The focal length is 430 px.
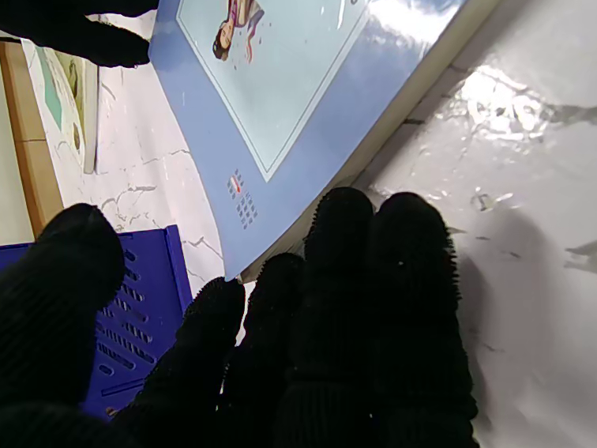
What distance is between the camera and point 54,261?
0.065 m

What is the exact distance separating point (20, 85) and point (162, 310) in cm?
94.1

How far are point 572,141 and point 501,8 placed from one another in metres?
0.031

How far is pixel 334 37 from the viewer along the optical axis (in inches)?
4.59

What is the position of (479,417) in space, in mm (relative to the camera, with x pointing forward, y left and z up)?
(108, -42, -46)

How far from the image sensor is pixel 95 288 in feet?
0.222

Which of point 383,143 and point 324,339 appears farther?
point 383,143

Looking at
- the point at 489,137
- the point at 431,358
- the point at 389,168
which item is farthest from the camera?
the point at 389,168

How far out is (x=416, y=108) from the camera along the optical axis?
0.371ft

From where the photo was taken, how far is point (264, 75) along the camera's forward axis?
140 millimetres

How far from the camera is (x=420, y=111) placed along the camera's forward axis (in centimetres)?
11.2

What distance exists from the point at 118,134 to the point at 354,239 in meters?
0.267

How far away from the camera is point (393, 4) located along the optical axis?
0.103 meters

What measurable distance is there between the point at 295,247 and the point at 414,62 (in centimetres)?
7.2

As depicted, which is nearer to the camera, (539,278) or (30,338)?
(30,338)

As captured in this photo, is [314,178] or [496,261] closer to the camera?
[496,261]

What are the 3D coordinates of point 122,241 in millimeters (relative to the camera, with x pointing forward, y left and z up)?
(222, 95, -9)

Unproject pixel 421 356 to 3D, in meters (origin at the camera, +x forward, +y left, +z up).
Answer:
(0.079, -0.021, -0.023)

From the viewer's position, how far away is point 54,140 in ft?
1.735

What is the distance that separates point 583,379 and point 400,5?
0.282ft

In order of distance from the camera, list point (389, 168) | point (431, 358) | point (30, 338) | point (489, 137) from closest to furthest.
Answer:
1. point (30, 338)
2. point (431, 358)
3. point (489, 137)
4. point (389, 168)

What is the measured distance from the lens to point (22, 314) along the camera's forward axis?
56 mm

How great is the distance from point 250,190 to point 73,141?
313 millimetres
